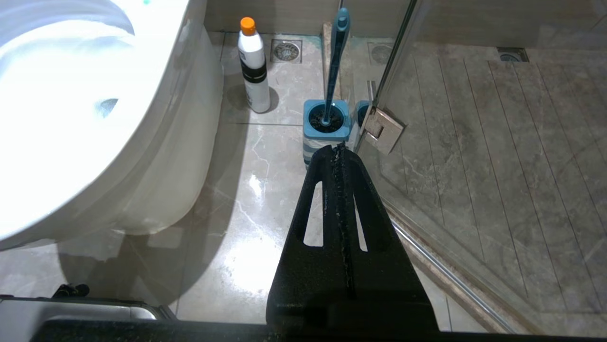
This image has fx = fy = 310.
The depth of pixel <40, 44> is 51.7 cm.
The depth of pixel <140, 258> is 67.0 cm.
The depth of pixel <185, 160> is 62.7 cm.
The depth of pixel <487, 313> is 60.4 cm.
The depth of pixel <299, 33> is 96.7 cm.
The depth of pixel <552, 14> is 25.1 cm.
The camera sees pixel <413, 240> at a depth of 65.8 cm.
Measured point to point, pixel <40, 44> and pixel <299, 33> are 66.9 cm apart.
